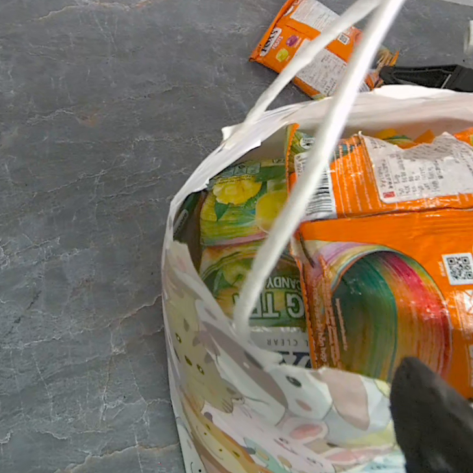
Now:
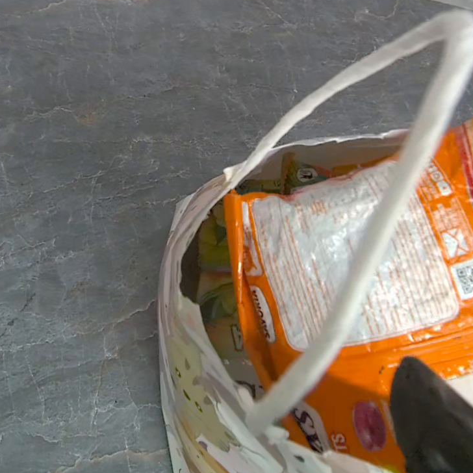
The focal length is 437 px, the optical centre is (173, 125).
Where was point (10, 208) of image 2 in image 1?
[15, 208]
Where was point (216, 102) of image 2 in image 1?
[216, 100]
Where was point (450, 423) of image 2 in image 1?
on the gripper
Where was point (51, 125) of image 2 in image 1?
[54, 127]
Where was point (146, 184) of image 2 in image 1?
[149, 181]
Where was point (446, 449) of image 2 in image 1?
on the gripper
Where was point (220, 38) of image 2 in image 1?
[218, 39]
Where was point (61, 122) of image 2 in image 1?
[63, 124]
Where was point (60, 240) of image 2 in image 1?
[65, 238]
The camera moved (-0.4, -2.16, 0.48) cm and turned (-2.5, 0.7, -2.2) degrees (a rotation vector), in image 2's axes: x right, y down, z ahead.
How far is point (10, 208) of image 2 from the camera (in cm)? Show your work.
In image 1: (15, 208)
Lens distortion: small, but non-square pixels can throw off triangulation
Depth ≈ 37.7 cm
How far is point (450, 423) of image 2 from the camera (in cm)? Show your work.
In image 1: it moves with the camera, so can't triangulate
Depth ≈ 7.4 cm
